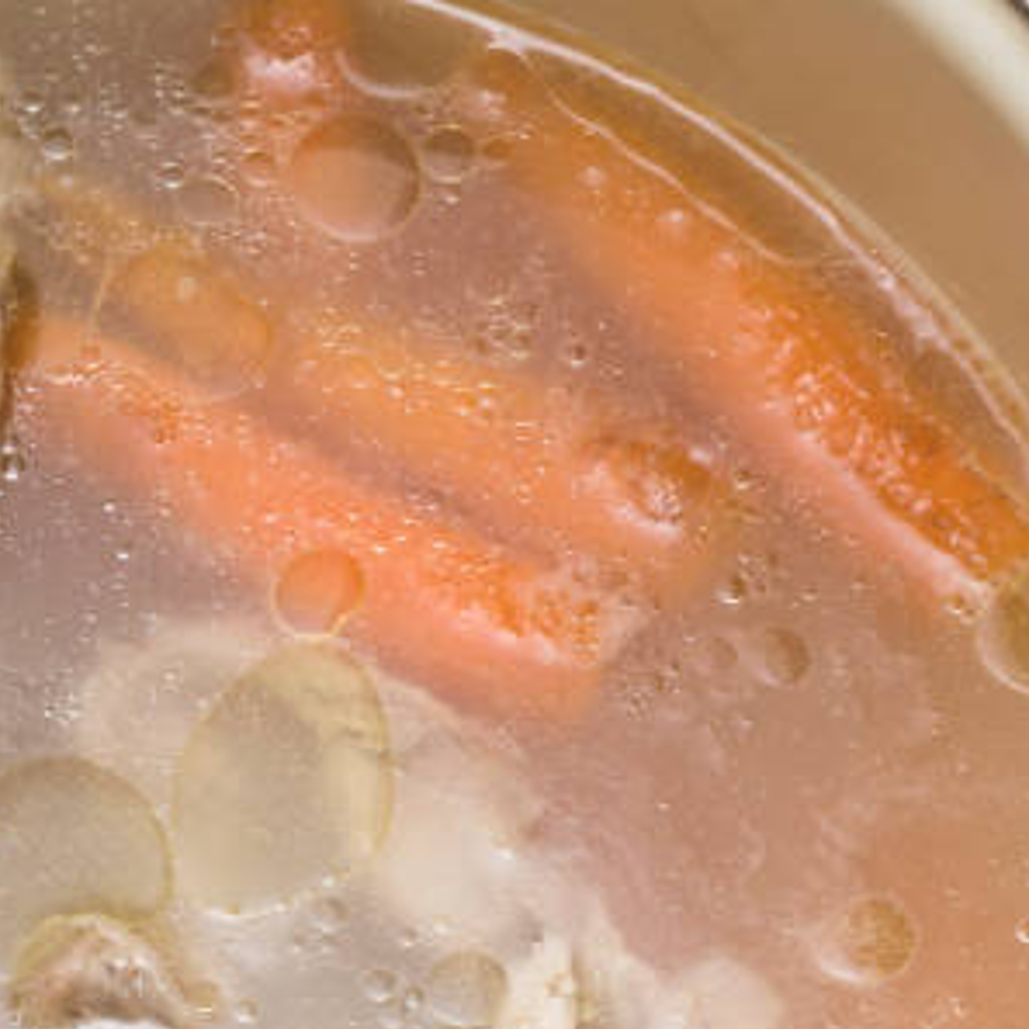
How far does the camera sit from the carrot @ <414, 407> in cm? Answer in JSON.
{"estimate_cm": 36.4}
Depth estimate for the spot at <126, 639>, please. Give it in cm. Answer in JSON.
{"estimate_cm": 35.6}
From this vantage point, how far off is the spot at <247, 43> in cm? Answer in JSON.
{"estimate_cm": 37.4}
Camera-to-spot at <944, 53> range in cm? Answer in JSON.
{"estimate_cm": 34.7}
